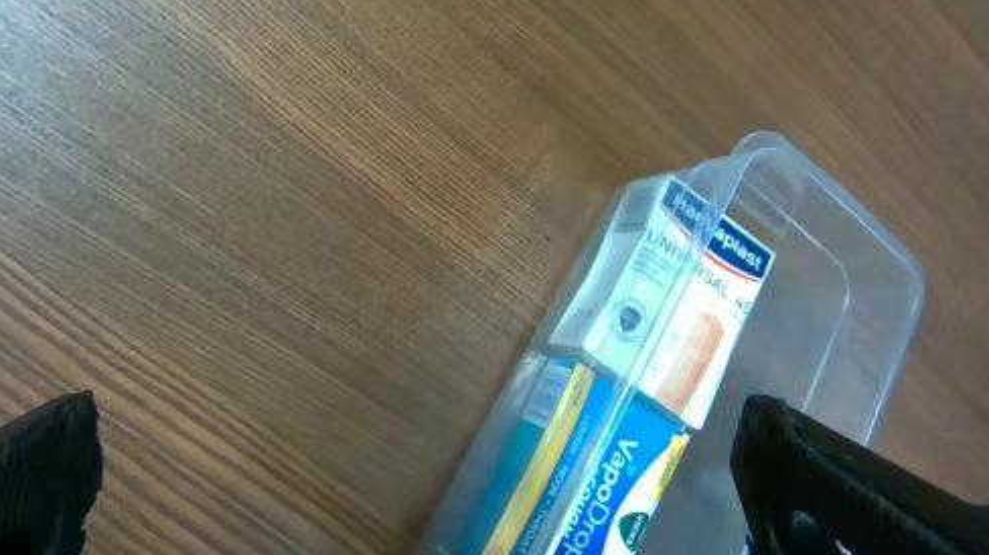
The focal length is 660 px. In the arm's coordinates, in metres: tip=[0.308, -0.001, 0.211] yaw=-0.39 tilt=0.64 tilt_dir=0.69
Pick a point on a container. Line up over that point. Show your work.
Container: at (850, 302)
Going straight down, the gripper lands at: (256, 312)
Offset right in the image ≈ 0.294 m
Offset up in the image ≈ 0.004 m
Image right, in the arm's axes = (cos(yaw), sin(yaw)) = (cos(-0.39), sin(-0.39)) = (0.925, -0.380)
Image up, in the arm's axes = (-sin(yaw), cos(yaw)) = (0.380, 0.925)
Move = offset right × image right + offset up × image up = 0.294 × (0.925, -0.380) + 0.004 × (0.380, 0.925) = (0.273, -0.108) m
Goal = tip + move = (0.308, -0.001) + (0.273, -0.108) = (0.581, -0.109) m
Length of the move = √(0.273² + (-0.108)²) = 0.294 m
Lined up before moving (within 0.02 m)? 0.294 ≥ 0.02, so no
